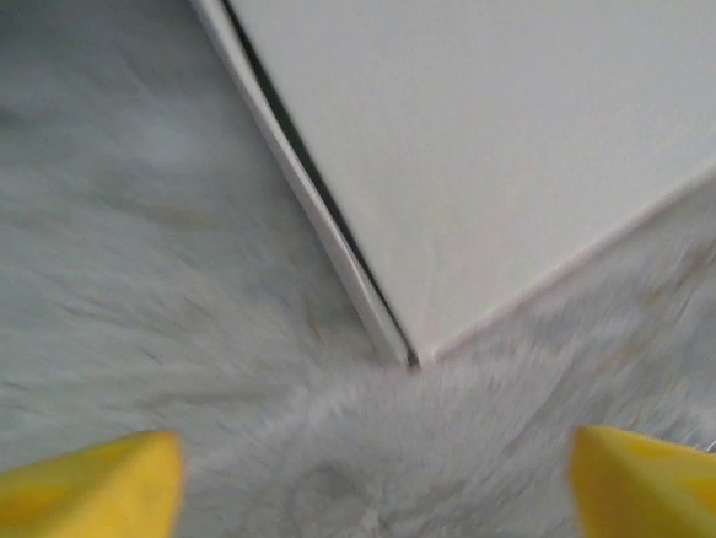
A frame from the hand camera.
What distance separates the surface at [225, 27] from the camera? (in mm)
144
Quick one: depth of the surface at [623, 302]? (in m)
0.193
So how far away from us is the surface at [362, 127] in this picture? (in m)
0.158
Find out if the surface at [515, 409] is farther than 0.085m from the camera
yes
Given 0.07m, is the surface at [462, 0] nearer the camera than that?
no
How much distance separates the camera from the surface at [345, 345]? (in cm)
16.3
